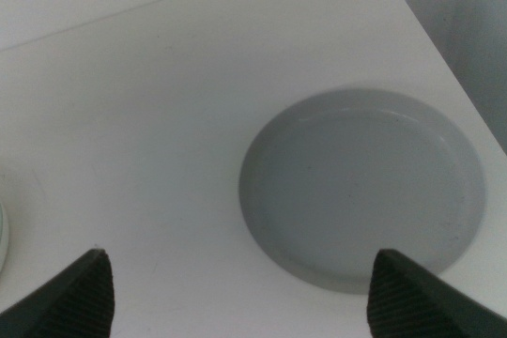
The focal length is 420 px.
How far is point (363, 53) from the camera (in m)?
0.430
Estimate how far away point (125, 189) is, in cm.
40.9
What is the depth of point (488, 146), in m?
0.346
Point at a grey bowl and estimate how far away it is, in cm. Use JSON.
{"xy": [363, 183], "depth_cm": 35.5}
